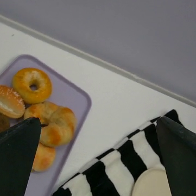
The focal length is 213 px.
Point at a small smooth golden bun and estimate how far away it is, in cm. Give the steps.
Pixel: (44, 157)
Endpoints: (41, 171), (47, 147)
Size in the image = sqrt((47 - 41)^2 + (171 - 147)^2) = 25 px
True size: about 4.5 cm
Depth = focal length * true size / size in the image = 213 * 4.5 / 25 = 38.3 cm
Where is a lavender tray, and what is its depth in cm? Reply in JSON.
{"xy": [73, 91], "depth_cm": 56.0}
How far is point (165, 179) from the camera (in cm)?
57.1
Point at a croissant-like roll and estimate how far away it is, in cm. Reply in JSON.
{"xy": [55, 121], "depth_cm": 43.6}
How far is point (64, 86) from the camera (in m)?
0.55
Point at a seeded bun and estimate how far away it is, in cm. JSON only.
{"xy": [5, 100], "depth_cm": 40.5}
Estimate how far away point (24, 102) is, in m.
0.45
